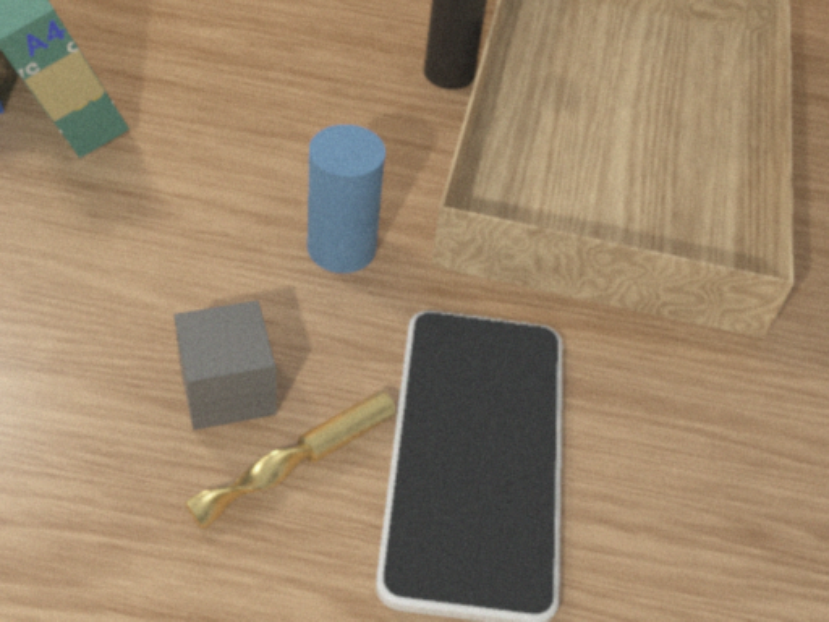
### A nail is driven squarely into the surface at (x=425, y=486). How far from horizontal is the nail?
90 degrees

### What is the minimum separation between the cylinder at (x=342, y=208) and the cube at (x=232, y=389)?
5.5 cm

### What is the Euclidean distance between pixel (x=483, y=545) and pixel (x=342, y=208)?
15.7 cm

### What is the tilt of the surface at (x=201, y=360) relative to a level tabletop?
0 degrees

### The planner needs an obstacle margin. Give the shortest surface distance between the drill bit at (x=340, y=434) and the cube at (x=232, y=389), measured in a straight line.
1.8 cm

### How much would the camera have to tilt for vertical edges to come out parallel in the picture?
50 degrees

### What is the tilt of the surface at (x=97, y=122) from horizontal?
90 degrees

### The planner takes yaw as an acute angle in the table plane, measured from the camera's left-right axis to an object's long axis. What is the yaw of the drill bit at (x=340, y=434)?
38 degrees

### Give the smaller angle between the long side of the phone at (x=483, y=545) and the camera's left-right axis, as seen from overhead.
85 degrees

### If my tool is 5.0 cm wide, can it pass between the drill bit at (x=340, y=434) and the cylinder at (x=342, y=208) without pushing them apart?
yes

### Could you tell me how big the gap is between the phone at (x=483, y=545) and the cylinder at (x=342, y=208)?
3.9 cm

